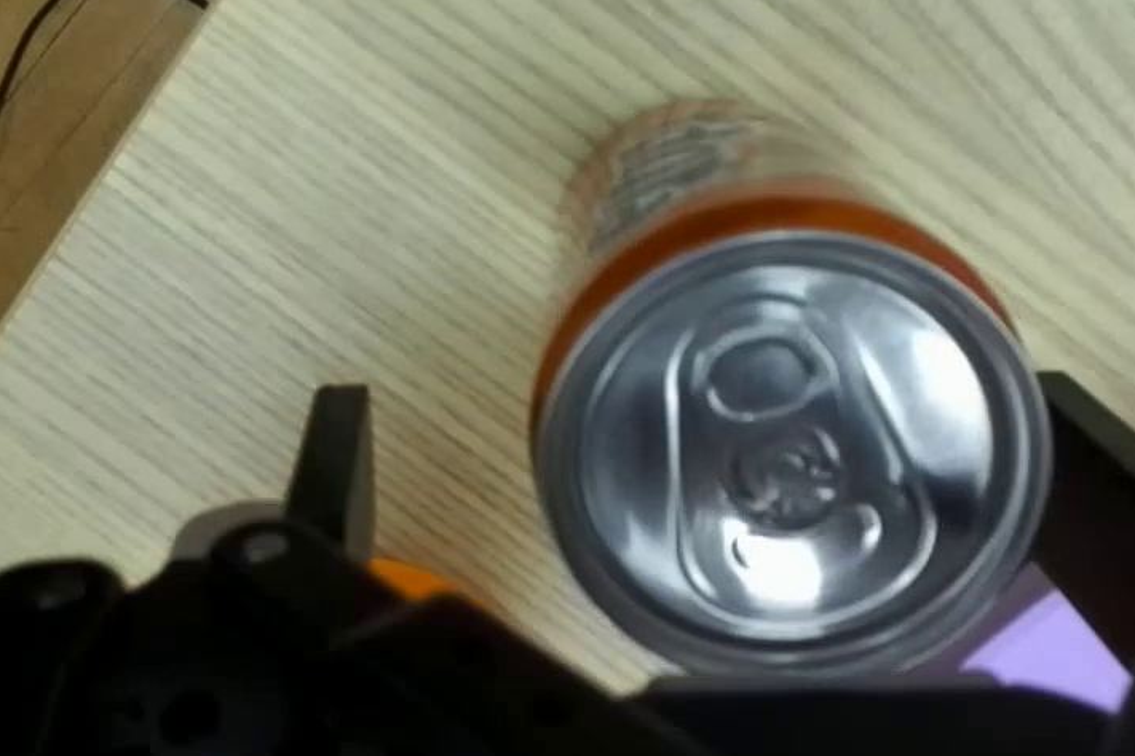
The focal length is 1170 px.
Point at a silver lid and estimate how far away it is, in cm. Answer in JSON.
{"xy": [794, 452], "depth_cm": 12.6}
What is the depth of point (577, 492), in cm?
13.0
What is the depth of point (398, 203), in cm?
23.3
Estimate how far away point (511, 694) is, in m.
0.09
